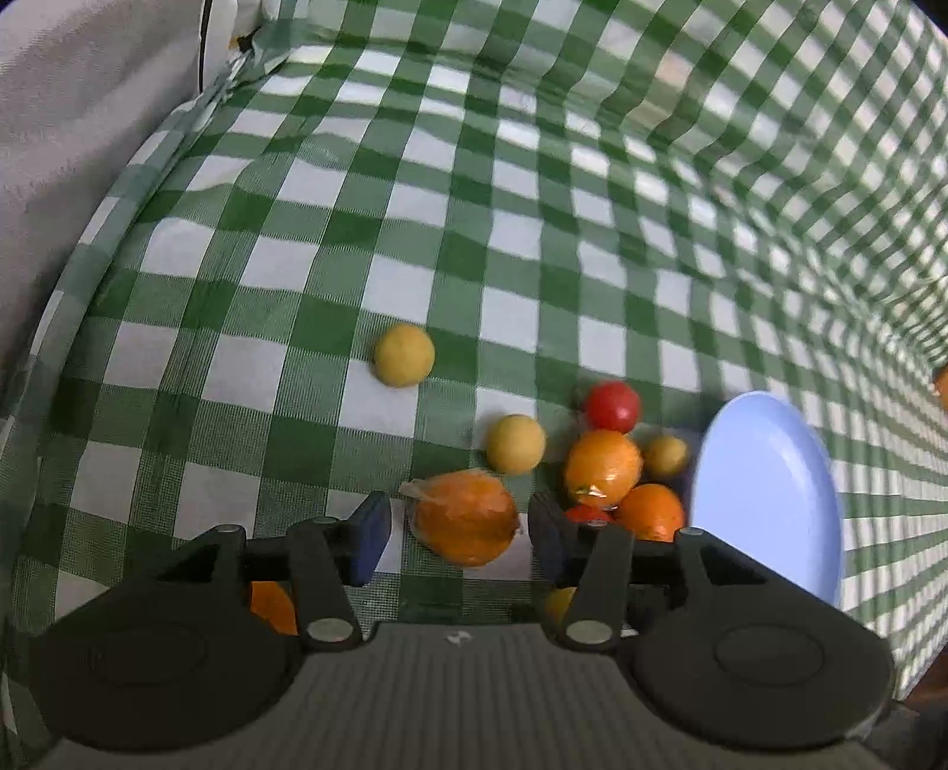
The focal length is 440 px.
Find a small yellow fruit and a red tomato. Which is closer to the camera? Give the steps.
Small yellow fruit: at (403, 351), depth ≈ 18.6 cm
Red tomato: at (610, 404), depth ≈ 21.7 cm
Comparison: 18.6 < 21.7
Closer: small yellow fruit
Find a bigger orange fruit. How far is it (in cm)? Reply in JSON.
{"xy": [604, 464], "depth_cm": 19.3}
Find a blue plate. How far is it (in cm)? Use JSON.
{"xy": [762, 487], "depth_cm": 25.4}
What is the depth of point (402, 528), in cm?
17.9
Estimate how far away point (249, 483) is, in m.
0.162
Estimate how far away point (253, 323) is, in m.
0.184
